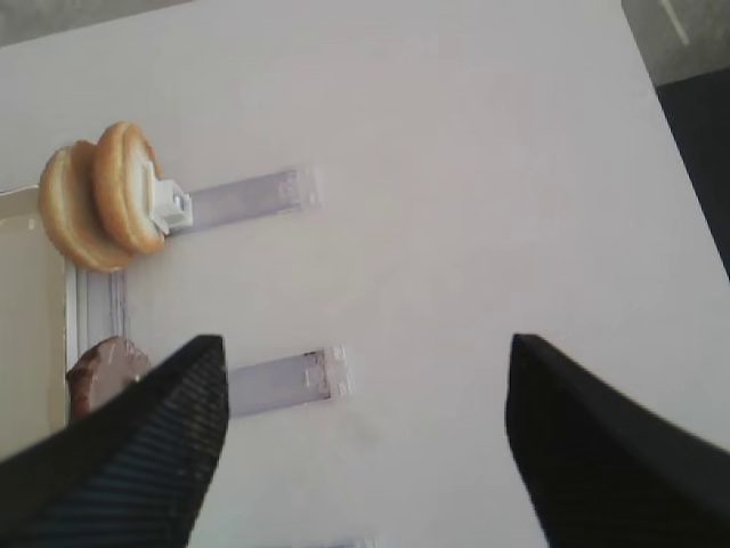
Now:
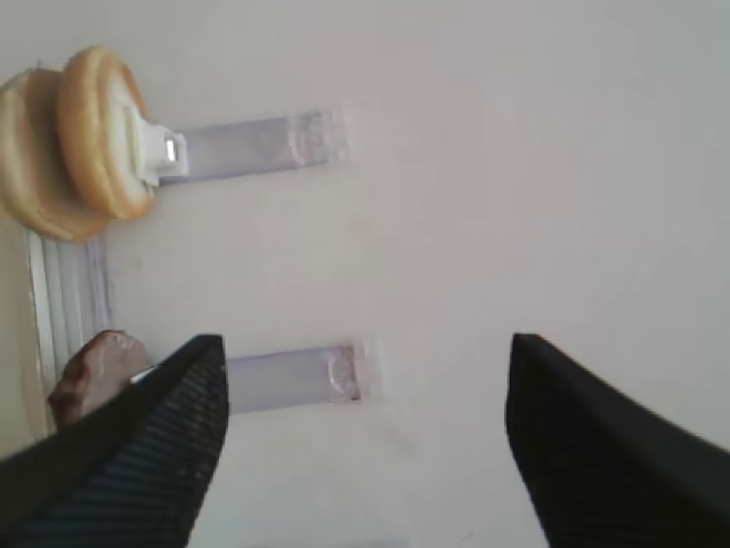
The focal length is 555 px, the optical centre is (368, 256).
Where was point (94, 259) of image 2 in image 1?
[115, 296]
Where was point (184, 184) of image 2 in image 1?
[189, 234]
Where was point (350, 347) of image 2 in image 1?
[322, 353]
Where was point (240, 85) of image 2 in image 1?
[234, 157]
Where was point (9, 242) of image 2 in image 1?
[51, 287]
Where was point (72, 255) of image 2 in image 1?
[99, 293]
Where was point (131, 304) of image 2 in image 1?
[143, 330]
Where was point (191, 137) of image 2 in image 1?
[195, 198]
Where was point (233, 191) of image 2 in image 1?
[227, 234]
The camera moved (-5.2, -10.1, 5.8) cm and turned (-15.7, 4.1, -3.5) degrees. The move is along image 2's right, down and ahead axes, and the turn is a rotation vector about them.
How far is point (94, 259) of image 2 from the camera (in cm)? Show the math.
In image 1: (115, 296)
Lens distortion: small
Corrected for the turn = (115, 296) rotated by (15.7, -4.1, 3.5) degrees = (61, 123)
Shift in y = 123 − 259 = -136 px
Pixels from centre = 123 − 256 = -133 px
Depth = (focal length × move down − pixels from centre × move ahead) ÷ shift = (555 × (-10.1) − (-133) × 5.8) ÷ (-136) = (-5605.5 − (-771.4)) ÷ (-136) = -4834.1 ÷ (-136) = 35.5 cm
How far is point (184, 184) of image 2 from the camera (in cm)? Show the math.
In image 1: (189, 234)
Lens distortion: small
Corrected for the turn = (189, 234) rotated by (15.7, -4.1, 3.5) degrees = (139, 60)
Shift in y = 60 − 184 = -124 px
Pixels from centre = 60 − 256 = -196 px
Depth = (focal length × move down − pixels from centre × move ahead) ÷ shift = (555 × (-10.1) − (-196) × 5.8) ÷ (-124) = (-5605.5 − (-1136.8)) ÷ (-124) = -4468.7 ÷ (-124) = 36.0 cm
